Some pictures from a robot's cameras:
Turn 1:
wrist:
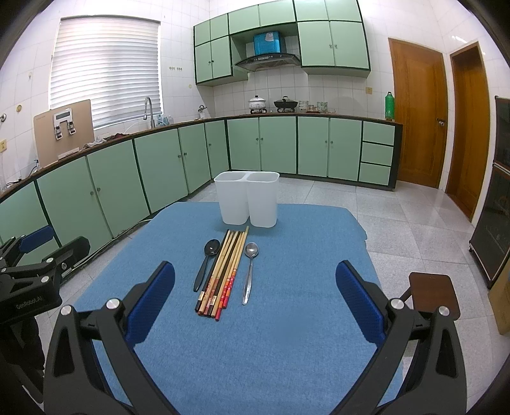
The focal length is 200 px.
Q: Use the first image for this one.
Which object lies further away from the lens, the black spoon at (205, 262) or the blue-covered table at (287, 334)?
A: the black spoon
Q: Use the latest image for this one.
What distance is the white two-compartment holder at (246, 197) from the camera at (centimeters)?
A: 46.1cm
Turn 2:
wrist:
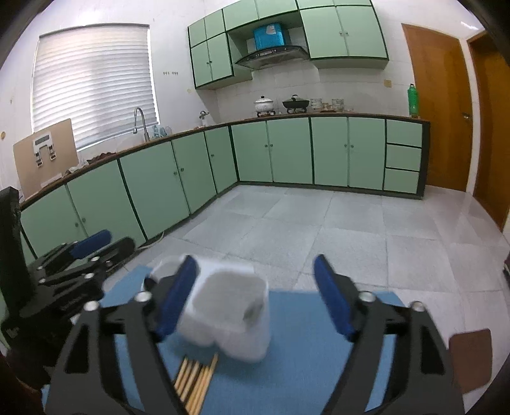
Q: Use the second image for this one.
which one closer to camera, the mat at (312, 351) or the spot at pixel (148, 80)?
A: the mat at (312, 351)
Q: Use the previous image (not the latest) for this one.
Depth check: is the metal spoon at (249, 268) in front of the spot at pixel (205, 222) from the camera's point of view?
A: yes
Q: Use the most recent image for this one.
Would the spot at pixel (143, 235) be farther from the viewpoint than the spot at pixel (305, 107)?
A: no
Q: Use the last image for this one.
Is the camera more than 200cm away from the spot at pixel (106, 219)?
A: no
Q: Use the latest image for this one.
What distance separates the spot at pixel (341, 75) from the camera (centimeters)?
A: 167.5cm
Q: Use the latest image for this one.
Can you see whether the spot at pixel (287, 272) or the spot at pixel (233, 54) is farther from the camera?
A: the spot at pixel (233, 54)
